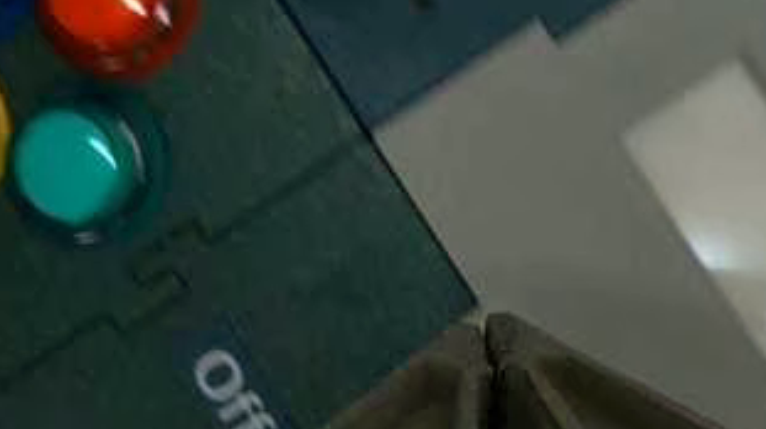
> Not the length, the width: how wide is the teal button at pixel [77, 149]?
The teal button at pixel [77, 149]: about 2.4 centimetres.
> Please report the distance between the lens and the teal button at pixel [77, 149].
Roughly 19.6 centimetres.
